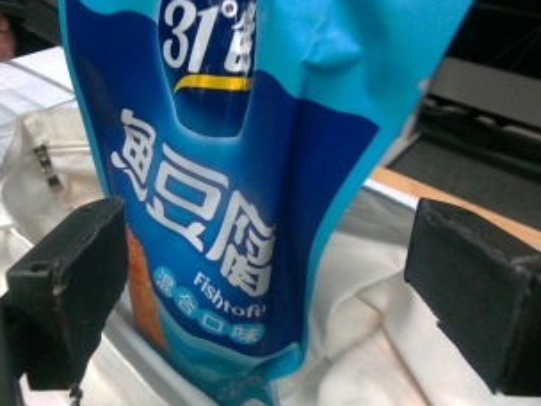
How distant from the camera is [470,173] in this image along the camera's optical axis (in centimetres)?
166.5

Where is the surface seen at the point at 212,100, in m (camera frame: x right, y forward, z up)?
(-0.021, 0.140, 0.038)

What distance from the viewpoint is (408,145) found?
1.773 m

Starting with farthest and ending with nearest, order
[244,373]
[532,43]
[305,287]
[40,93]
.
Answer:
[532,43] > [40,93] > [244,373] > [305,287]

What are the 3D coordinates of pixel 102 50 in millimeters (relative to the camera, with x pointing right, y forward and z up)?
(-76, 166, 69)

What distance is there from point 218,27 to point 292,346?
13.4 cm

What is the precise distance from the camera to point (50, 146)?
265mm

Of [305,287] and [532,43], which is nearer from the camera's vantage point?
[305,287]

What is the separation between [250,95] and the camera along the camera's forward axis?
0.127 m

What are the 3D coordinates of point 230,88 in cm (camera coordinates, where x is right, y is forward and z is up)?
(-1.4, 13.4, 4.0)

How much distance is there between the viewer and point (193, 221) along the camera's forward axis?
0.160m

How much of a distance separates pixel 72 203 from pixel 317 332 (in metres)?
0.205

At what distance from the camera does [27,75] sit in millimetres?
561

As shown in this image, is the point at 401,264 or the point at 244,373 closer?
the point at 244,373

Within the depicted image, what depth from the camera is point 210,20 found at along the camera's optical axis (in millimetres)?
131

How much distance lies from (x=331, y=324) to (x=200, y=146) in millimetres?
162

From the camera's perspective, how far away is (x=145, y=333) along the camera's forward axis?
224 millimetres

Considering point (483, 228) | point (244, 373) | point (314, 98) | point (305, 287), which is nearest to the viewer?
point (483, 228)

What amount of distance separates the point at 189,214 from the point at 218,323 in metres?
0.048

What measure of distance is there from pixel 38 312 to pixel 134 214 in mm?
127

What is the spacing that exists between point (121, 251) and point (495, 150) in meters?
2.027

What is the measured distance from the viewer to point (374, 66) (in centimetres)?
9.3

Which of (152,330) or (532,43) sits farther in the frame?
(532,43)
